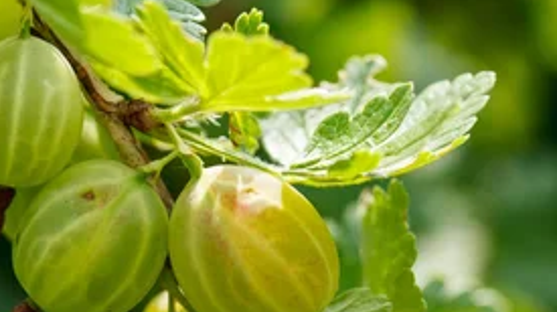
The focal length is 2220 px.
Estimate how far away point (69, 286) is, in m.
0.261
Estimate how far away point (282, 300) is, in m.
0.259
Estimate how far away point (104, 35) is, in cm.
23.9
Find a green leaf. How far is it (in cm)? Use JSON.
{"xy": [377, 128], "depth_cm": 27.2}
